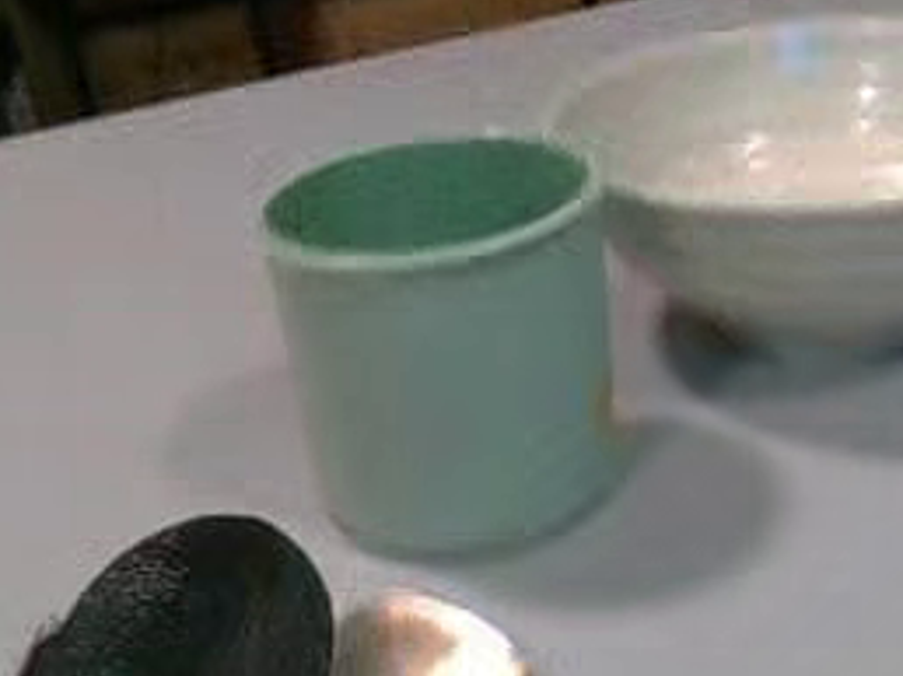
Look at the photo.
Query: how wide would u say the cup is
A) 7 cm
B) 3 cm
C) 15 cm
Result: A)
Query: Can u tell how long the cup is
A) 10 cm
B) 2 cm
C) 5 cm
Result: A)
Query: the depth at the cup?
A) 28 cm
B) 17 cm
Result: A)
